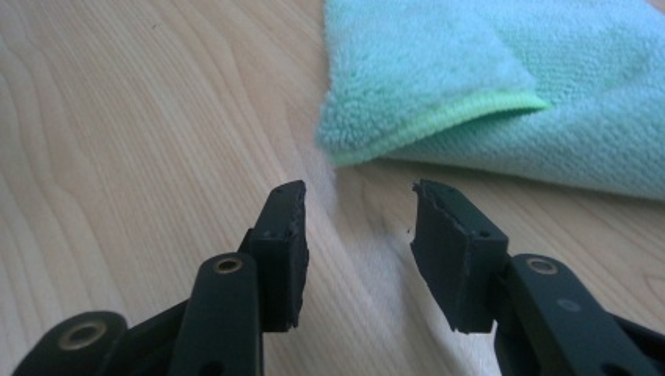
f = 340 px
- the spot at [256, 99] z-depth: 6.9 inches
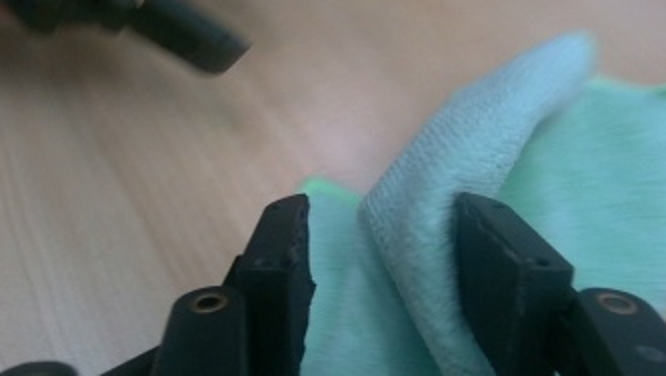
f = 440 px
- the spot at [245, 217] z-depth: 7.2 inches
